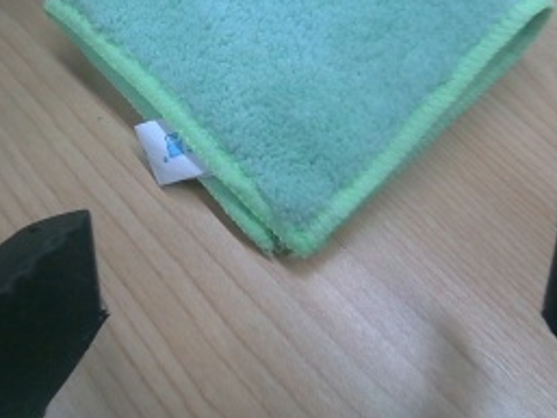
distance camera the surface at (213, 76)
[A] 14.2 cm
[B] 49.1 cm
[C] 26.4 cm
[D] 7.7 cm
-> [A]
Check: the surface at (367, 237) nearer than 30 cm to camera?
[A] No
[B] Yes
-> [B]
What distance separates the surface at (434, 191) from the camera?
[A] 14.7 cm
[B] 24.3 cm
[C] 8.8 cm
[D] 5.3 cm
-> [A]
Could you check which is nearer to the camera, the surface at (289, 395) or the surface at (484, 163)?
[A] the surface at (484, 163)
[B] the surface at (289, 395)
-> [B]
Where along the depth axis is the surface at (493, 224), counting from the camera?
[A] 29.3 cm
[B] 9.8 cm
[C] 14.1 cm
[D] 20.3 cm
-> [C]
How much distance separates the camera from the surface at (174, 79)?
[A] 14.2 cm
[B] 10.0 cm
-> [A]
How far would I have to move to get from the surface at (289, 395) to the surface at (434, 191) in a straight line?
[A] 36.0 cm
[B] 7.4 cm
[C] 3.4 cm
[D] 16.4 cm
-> [B]
